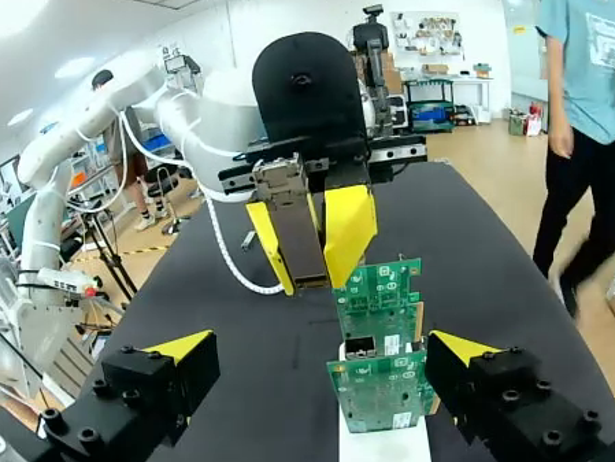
<question>Let me know the depth of the green network cards at pixel (381, 388). I need it in inches. Roughly is fine. Return JSON.</question>
<answer>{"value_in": 6}</answer>
<question>Let me know the depth of the surface at (184, 399). I need it in inches. Roughly is fine. Return JSON.</question>
<answer>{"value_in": 3}</answer>
<question>Let me know the depth of the surface at (349, 221). I need it in inches. Roughly is fine. Return JSON.</question>
<answer>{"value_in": 4}</answer>
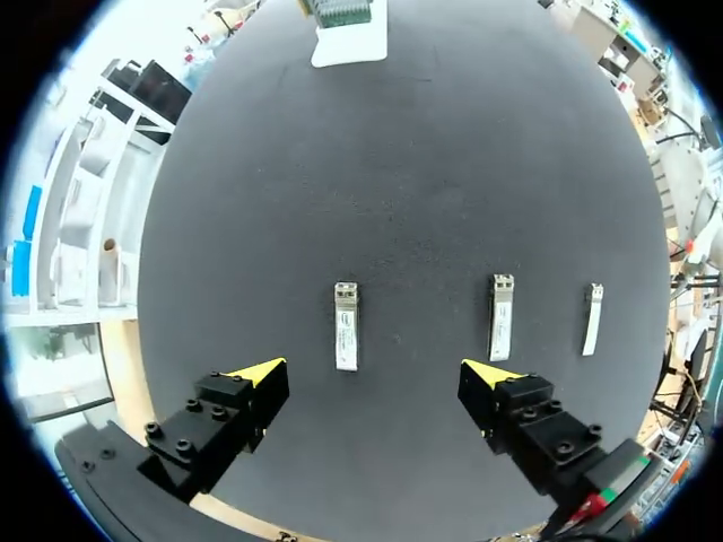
<question>Let me know the depth of the optical module at pixel (347, 326). I need it in inches. Roughly is fine. Return JSON.</question>
<answer>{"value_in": 6}</answer>
<question>Let me know the depth of the surface at (288, 201). I need it in inches. Roughly is fine. Return JSON.</question>
<answer>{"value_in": 6}</answer>
<question>Let me know the depth of the surface at (525, 306). I need it in inches. Roughly is fine. Return JSON.</question>
<answer>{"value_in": 5}</answer>
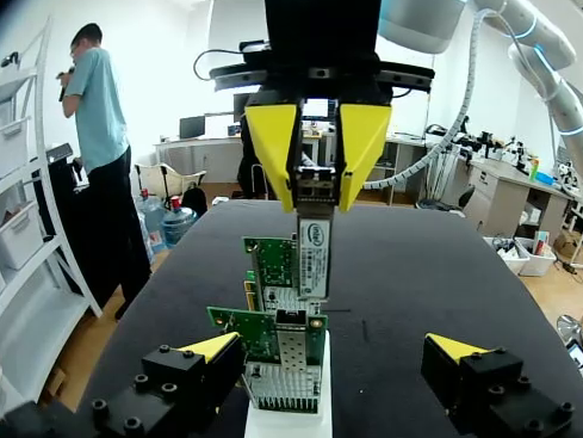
<question>Let me know the depth of the surface at (490, 165). I need it in inches. Roughly is fine. Return JSON.</question>
<answer>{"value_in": 63}</answer>
<question>Let me know the depth of the surface at (309, 190). I need it in inches. Roughly is fine. Return JSON.</question>
<answer>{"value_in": 4}</answer>
<question>Let me know the depth of the surface at (385, 283). I need it in inches. Roughly is fine. Return JSON.</question>
<answer>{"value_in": 14}</answer>
